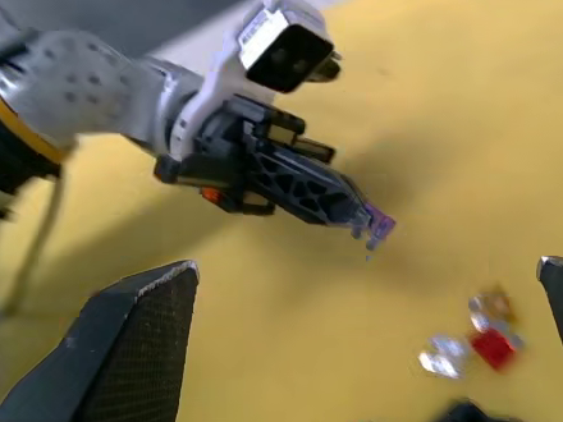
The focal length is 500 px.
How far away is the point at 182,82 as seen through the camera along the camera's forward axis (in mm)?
316

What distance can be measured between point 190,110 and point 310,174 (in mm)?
81

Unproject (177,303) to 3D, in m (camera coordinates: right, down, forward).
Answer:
(-0.019, 0.017, 0.093)

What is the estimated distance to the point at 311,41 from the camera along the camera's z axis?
0.28m

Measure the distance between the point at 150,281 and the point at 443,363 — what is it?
7.38 inches

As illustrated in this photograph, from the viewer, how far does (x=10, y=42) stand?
30.7cm

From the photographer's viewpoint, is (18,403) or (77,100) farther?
(77,100)

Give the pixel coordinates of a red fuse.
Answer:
[491, 347]

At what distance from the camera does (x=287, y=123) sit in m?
0.29

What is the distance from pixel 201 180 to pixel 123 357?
20.6cm

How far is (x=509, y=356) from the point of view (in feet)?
0.72

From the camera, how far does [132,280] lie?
0.275 ft

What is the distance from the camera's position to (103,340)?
67mm

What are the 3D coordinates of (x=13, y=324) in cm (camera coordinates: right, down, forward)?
(-18.8, 8.0, 36.5)

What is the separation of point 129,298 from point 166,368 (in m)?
0.02

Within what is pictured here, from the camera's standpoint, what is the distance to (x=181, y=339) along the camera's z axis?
9.5 centimetres

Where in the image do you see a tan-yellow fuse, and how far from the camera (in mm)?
[494, 306], 238 mm

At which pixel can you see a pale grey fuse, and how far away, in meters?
(443,357), 0.232 meters

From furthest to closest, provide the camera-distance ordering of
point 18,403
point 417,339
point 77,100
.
1. point 77,100
2. point 417,339
3. point 18,403

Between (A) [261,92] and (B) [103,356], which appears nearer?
(B) [103,356]
